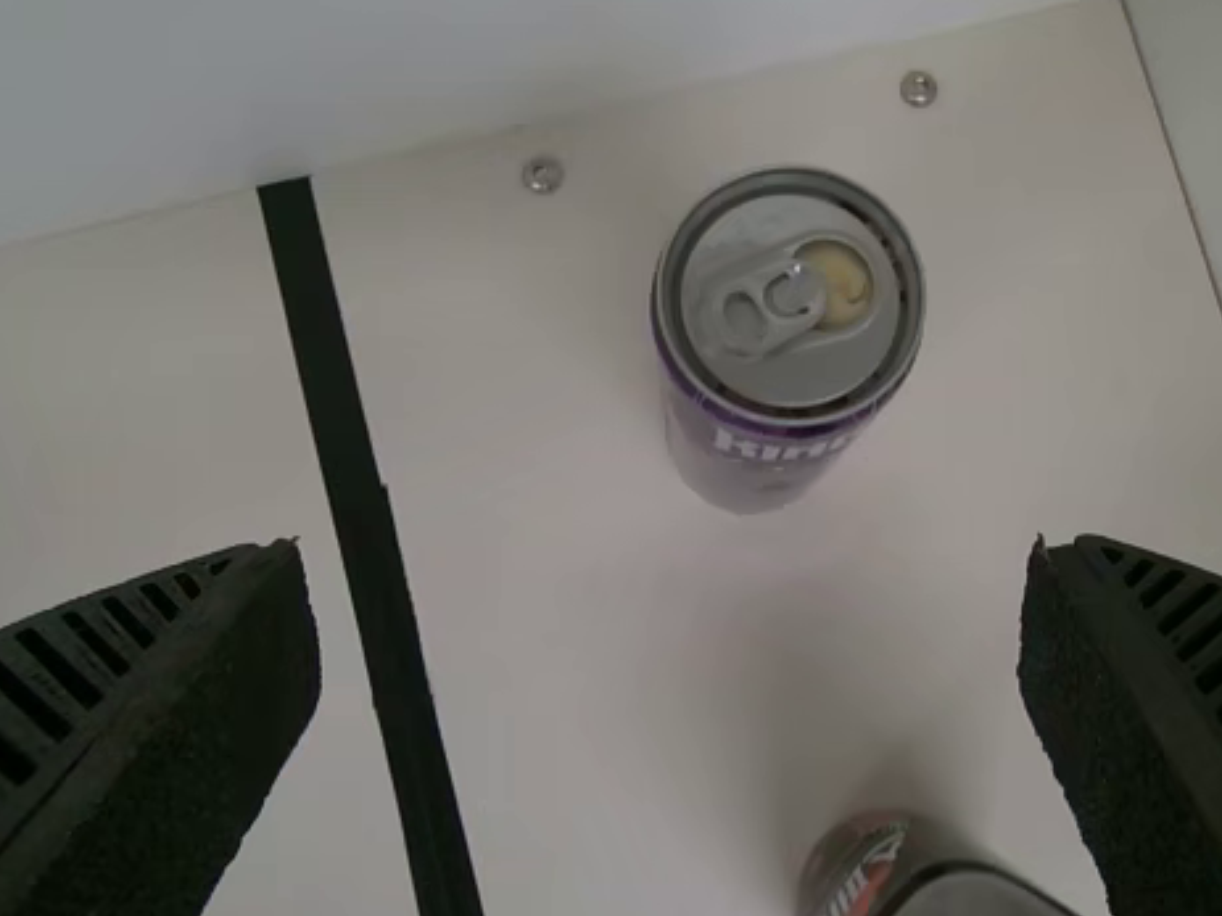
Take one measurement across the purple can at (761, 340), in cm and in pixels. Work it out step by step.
Physical size ≈ 5.3 cm
Opposite edges: (655, 340), (919, 340)
Apparent size = 919 - 655 = 264 px
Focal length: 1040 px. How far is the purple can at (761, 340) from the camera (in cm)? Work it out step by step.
Distance from the camera = focal length · physical size / apparent size = 1040 · 5.3 / 264 = 20.9 cm
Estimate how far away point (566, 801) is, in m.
0.34
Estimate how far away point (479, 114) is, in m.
0.36
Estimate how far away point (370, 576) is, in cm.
34.7
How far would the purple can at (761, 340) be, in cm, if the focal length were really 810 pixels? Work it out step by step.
Distance from the camera = focal length · physical size / apparent size = 810 · 5.3 / 264 = 16.3 cm
